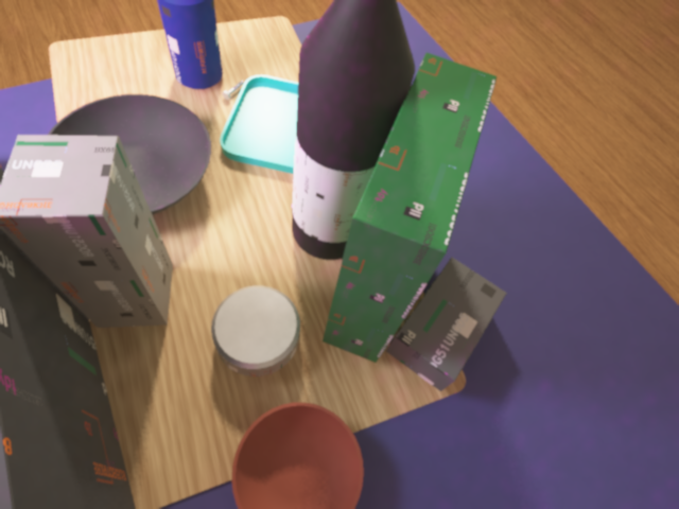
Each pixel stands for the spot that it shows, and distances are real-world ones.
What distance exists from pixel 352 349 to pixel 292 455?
0.370ft

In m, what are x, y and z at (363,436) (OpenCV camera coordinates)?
(0.023, 0.173, 0.431)

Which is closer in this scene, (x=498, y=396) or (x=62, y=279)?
(x=62, y=279)

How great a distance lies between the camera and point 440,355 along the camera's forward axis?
0.430 metres

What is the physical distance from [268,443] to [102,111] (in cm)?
43.2

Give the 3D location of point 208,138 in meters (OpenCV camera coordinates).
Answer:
(-0.153, -0.136, 0.531)

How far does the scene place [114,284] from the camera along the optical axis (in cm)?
37.5

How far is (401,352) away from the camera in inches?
17.72

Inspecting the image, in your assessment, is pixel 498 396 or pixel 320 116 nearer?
pixel 320 116

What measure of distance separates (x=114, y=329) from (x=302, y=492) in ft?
0.790

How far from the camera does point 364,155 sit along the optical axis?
0.371 meters

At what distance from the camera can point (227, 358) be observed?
0.419 metres

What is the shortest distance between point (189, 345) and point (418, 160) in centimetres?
29.5

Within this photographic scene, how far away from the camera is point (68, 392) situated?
1.058 feet

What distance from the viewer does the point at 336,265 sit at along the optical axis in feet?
1.697

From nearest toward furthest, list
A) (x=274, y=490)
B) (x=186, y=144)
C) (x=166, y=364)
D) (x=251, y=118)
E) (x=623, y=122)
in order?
1. (x=274, y=490)
2. (x=166, y=364)
3. (x=186, y=144)
4. (x=251, y=118)
5. (x=623, y=122)

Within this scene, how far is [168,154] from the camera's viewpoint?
0.563 metres
